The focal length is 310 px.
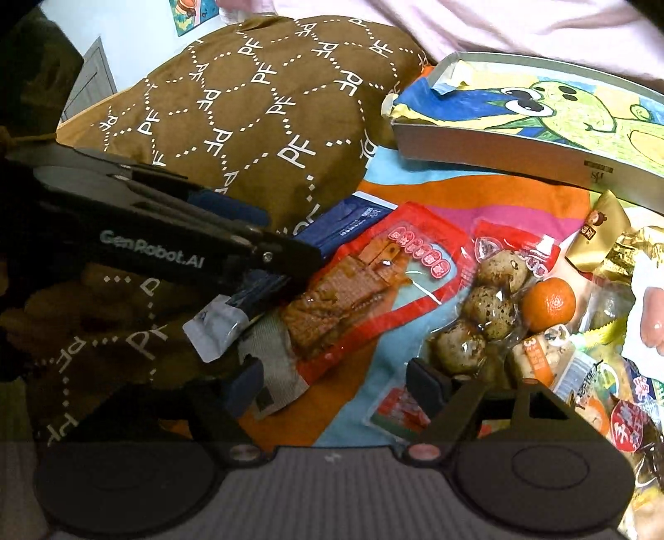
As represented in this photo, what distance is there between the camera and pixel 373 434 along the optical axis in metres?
0.140

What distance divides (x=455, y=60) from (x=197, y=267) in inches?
16.85

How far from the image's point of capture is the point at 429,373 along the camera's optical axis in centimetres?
11.4

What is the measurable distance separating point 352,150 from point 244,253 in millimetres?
200

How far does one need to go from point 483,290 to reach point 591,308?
7.5 cm

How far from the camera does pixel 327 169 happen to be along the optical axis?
242 mm

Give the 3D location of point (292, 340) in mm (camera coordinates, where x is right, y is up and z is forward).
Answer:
(-24, -29, 172)

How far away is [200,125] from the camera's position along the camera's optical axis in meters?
0.276

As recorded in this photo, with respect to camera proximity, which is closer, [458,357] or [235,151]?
[458,357]

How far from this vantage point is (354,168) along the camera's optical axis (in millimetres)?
260

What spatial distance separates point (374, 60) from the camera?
0.273 meters

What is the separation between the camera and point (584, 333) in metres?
0.122

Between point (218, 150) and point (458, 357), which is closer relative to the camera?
point (458, 357)

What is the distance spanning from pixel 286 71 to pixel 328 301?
27.1 centimetres

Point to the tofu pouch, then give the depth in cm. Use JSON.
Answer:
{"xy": [352, 286], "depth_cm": 18.0}

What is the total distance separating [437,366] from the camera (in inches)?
6.27

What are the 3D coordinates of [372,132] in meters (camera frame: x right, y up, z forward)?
(0.037, 0.153, 0.274)

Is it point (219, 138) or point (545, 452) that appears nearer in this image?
point (545, 452)
